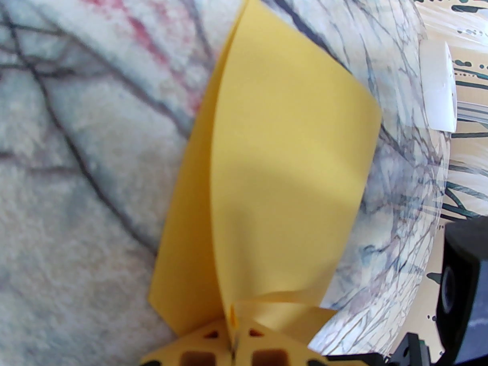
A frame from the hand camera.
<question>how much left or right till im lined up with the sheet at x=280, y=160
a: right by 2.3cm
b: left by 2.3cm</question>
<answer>a</answer>
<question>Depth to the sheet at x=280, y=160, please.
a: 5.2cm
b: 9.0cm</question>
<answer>b</answer>
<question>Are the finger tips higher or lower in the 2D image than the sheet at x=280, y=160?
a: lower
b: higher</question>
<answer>a</answer>
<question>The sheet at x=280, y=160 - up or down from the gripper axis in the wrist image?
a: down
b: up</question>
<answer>b</answer>
